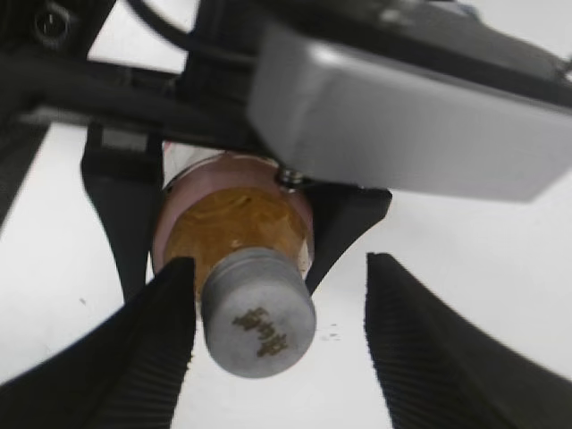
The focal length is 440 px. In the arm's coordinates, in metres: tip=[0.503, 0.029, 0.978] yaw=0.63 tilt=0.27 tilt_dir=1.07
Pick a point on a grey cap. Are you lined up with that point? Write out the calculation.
Grey cap: pixel (260, 313)
Spot straight below the gripper: (284, 289)
Offset right in the image ≈ -0.009 m
Offset up in the image ≈ 0.001 m
Image right, in the arm's axes = (cos(yaw), sin(yaw)) = (cos(0.63), sin(0.63)) = (0.808, 0.589)
Image up, in the arm's axes = (-sin(yaw), cos(yaw)) = (-0.589, 0.808)
Move = offset right × image right + offset up × image up = -0.009 × (0.808, 0.589) + 0.001 × (-0.589, 0.808) = (-0.008, -0.004) m
Target = tip + move = (0.503, 0.029) + (-0.008, -0.004) = (0.495, 0.025) m
Distance to move = √((-0.008)² + (-0.004)²) = 0.009 m
Lined up (within 0.02 m)? 0.009 < 0.02, so yes
